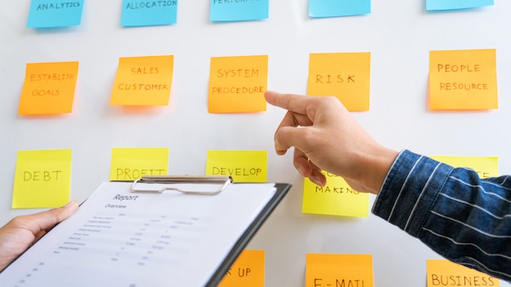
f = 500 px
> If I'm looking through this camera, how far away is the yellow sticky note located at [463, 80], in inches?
~22.4 inches
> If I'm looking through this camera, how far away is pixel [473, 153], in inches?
~22.0 inches
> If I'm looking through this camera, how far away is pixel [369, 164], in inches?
~19.4 inches
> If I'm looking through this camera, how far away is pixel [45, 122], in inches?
~25.7 inches
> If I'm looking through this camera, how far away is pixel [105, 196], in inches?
~20.9 inches
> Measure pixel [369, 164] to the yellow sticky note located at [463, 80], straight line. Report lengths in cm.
~17.3 centimetres
